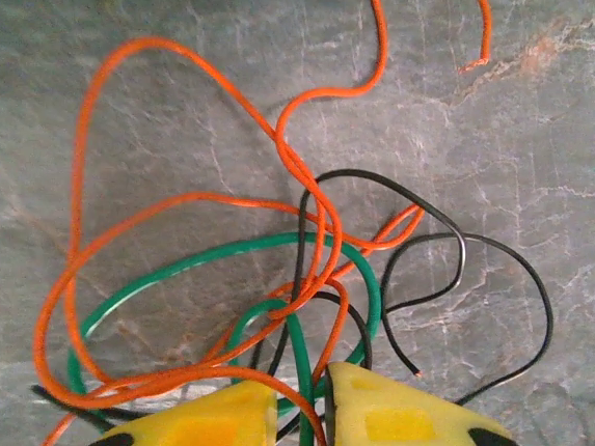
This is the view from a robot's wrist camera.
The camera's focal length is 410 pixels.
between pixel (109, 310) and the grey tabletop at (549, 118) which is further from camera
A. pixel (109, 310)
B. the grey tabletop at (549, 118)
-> B
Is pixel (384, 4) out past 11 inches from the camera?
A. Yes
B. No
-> B
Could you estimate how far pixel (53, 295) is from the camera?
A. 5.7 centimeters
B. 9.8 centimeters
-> B
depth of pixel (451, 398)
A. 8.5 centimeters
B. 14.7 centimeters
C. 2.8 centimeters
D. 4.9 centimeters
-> B
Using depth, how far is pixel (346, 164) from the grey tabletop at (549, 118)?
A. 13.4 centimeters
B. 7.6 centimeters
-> B
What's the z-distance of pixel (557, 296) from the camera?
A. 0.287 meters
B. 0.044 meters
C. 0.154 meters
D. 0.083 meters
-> C
